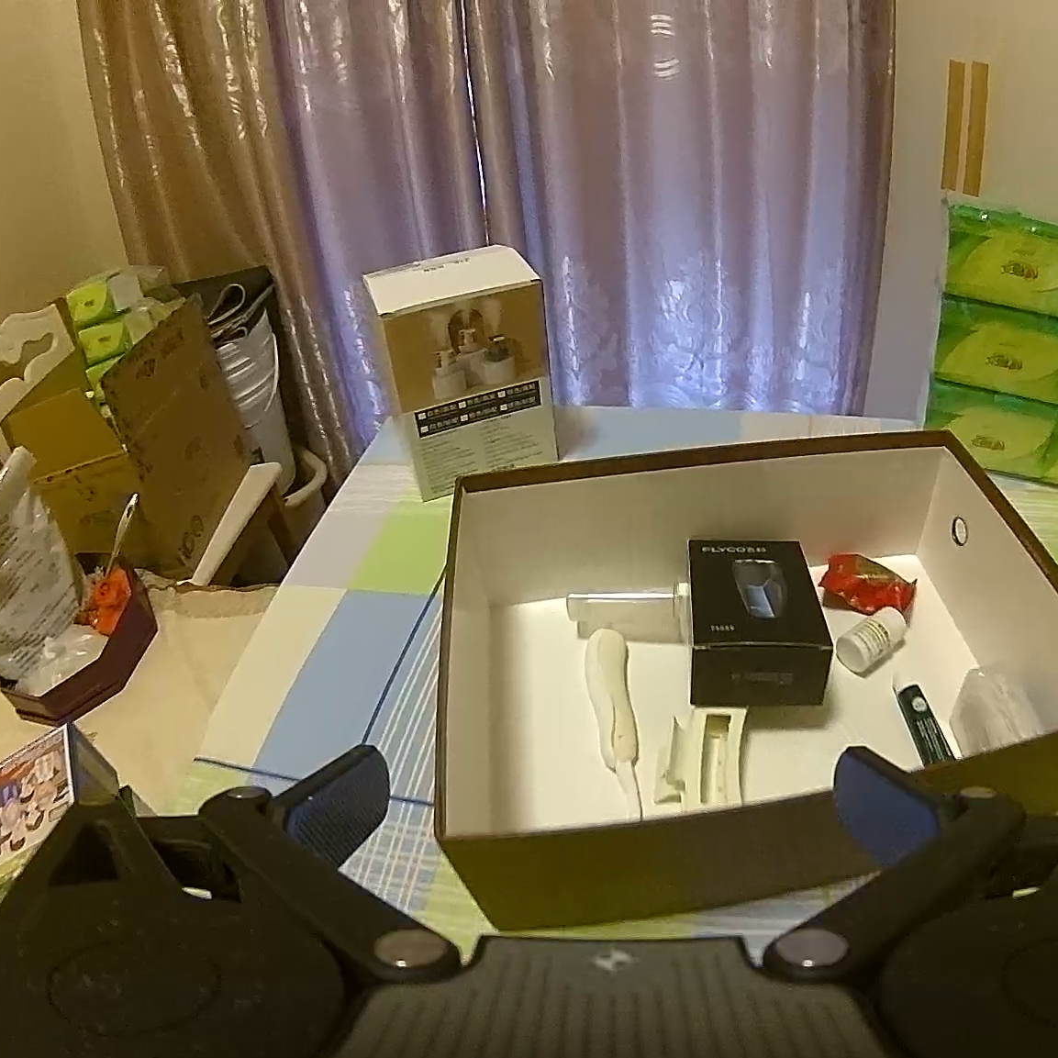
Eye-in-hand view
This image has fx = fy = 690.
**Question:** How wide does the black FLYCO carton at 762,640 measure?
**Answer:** 7.8 centimetres

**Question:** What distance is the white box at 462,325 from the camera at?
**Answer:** 50.3 centimetres

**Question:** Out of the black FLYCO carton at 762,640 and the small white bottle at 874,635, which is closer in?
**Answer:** the black FLYCO carton

